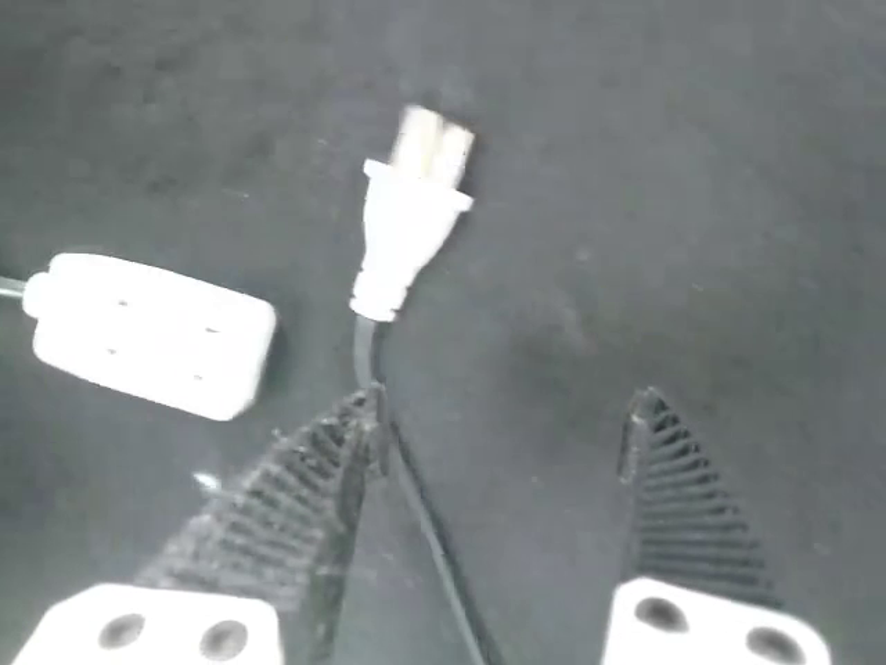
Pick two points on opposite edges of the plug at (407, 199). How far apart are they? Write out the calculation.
Physical span ≈ 4.6 cm
Edges: (359, 270), (458, 125)
Span in the image = √((458 − 359)² + (270 − 125)²) = 176 px
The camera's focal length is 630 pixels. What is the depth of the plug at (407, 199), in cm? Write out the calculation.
Distance = focal length × physical span ÷ span in the image = 630 × 4.6 ÷ 176 = 16.5 cm
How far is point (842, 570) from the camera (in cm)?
18.2
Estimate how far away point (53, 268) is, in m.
0.155
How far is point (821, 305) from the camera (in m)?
0.175
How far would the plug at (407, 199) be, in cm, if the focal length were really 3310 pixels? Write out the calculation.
Distance = focal length × physical span ÷ span in the image = 3310 × 4.6 ÷ 176 = 86.5 cm
